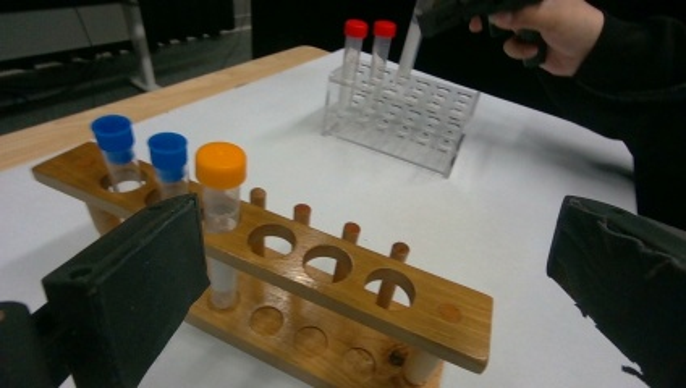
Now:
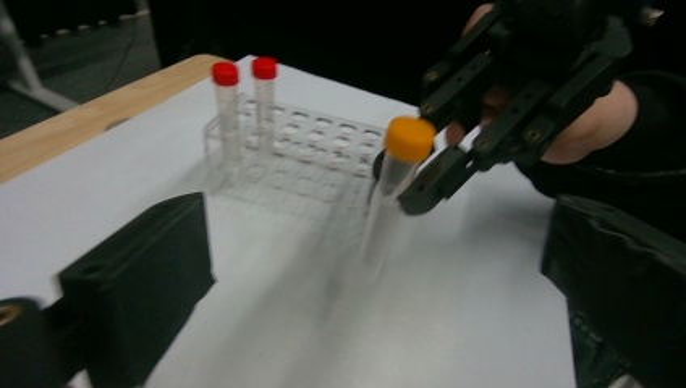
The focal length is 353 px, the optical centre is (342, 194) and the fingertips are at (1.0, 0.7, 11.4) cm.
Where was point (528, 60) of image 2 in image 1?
out of view
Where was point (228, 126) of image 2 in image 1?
[348, 76]
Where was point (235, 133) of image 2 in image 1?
[352, 82]
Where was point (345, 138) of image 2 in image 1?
[441, 96]
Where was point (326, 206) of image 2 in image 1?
[420, 147]
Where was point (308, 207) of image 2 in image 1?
[405, 148]
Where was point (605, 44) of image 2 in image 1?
out of view
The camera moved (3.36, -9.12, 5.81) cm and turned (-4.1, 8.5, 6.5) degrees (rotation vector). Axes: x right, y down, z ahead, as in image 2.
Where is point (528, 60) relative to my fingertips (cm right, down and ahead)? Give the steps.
Same point in image 1: out of view, so can't triangulate
Depth ≈ 18.0 cm
Right of the camera = (x − centre x) × depth / focal length = (528 − 342) × 18.0 / 353 = 9.5 cm
Down from the camera = (y − centre y) × depth / focal length = (60 − 194) × 18.0 / 353 = -6.8 cm
From the fingertips = (right, down, depth) − fingertips = (9.5, -6.8, 18.0) − (1.0, 0.7, 11.4) = (8.5, -7.5, 6.6) cm
Would the fingertips close on that exact spot? no
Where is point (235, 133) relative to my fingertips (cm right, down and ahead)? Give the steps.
Same point in image 1: (352, 82)
Lens distortion: small
Without the rotation = (352, 82) rotated by (4.1, -8.5, -6.5) degrees = (284, 55)
Parallax in y = 55 − 133 = -78 px
Pixels from centre = 55 − 194 = -139 px
Depth = (focal length × move down − pixels from centre × move ahead) / parallax = (353 × (-9.12) − (-139) × 5.81) / (-78) = (-3219.36 − (-807.59)) / (-78) = -2411.77 / (-78) = 30.9 cm
Right of the camera = (x − centre x) × depth / focal length = (235 − 342) × 30.9 / 353 = -9.4 cm
Down from the camera = (y − centre y) × depth / focal length = (133 − 194) × 30.9 / 353 = -5.3 cm
From the fingertips = (right, down, depth) − fingertips = (-9.4, -5.3, 30.9) − (1.0, 0.7, 11.4) = (-10.4, -6.0, 19.5) cm
Would the fingertips close on that exact spot? no
